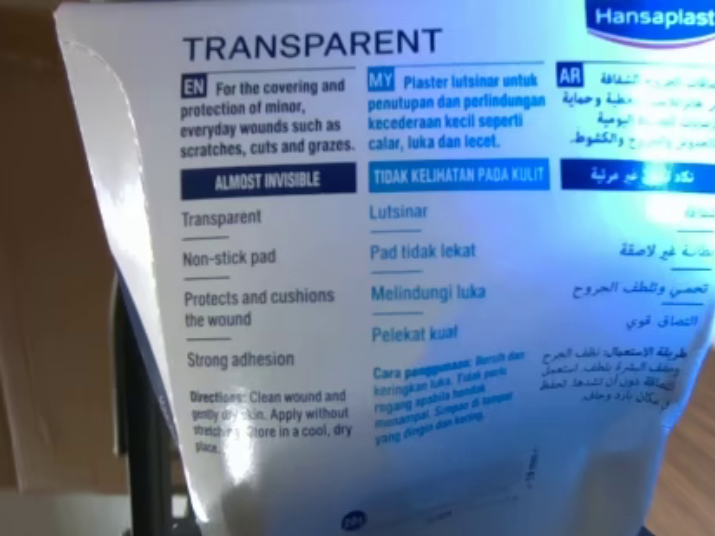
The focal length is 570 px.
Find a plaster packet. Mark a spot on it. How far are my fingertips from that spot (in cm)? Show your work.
Where the fingertips would meet: pixel (417, 516), depth ~ 9.5 cm
Plaster packet: pixel (441, 313), depth ~ 6.6 cm
Forward = object depth - fingertip depth = 6.6 - 9.5 = -2.9 cm
Right of the fingertips ~ 0.3 cm
Down from the fingertips ~ -3.4 cm
Straight-line distance = sqrt(forward**2 + right**2 + down**2) = sqrt((-2.9)**2 + 0.3**2 + (-3.4)**2) = 4.5 cm
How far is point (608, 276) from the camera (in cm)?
6.8
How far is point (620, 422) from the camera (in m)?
0.07
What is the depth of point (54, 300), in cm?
87.3
